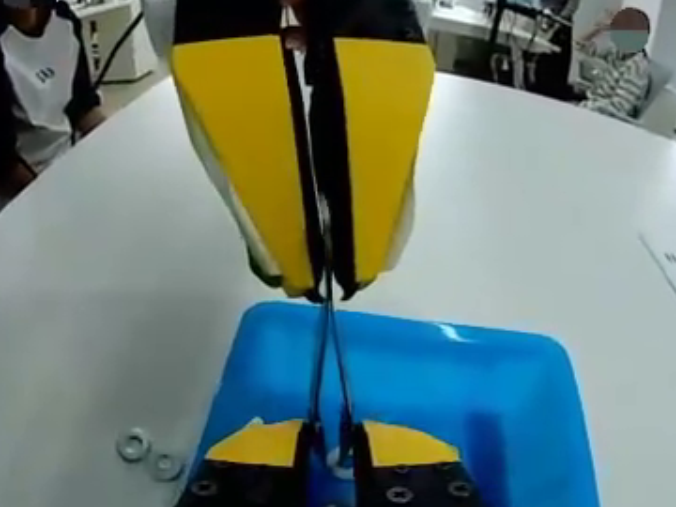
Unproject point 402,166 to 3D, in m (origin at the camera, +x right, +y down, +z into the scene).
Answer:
(0.011, -0.015, 0.067)

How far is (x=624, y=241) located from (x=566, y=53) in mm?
2088

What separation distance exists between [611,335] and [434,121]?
12.71 inches

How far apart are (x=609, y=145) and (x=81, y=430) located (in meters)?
0.69

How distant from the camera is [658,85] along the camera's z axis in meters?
1.44

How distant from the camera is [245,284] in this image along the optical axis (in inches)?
8.57

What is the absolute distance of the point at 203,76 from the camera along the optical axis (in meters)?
0.06

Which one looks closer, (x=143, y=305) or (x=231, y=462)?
(x=231, y=462)

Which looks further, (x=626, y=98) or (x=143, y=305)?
(x=626, y=98)

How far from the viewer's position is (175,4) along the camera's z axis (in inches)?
2.68

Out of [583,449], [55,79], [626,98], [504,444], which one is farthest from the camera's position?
[626,98]

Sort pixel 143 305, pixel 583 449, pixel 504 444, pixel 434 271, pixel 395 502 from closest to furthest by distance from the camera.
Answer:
1. pixel 395 502
2. pixel 583 449
3. pixel 504 444
4. pixel 143 305
5. pixel 434 271

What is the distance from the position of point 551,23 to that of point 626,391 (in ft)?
6.56

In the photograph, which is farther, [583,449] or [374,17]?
[583,449]

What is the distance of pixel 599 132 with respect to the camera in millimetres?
539

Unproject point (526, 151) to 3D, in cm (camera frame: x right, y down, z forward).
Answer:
(21.8, -11.7, 41.1)

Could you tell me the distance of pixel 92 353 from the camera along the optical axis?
0.551 ft

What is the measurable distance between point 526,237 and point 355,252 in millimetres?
257

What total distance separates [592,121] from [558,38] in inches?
64.30

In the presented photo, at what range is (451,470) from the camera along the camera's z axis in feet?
0.26

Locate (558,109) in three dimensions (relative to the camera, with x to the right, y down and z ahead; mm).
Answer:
(390, -251, 591)

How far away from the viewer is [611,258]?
0.27 metres

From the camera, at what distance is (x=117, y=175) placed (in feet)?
0.97
